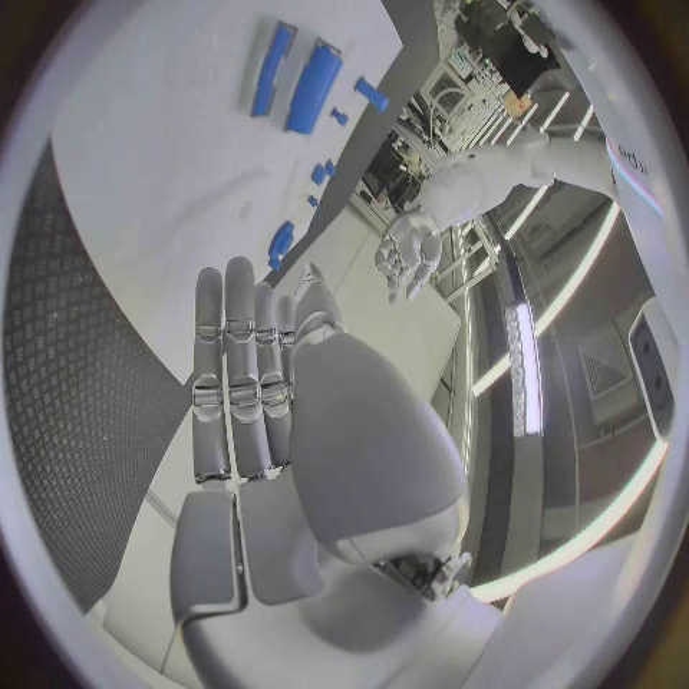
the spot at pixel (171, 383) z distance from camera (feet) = 0.7
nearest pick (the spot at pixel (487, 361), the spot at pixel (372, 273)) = spot at pixel (372, 273)
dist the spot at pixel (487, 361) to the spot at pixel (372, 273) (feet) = 5.2
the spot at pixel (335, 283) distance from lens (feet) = 4.0
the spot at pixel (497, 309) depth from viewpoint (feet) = 5.7
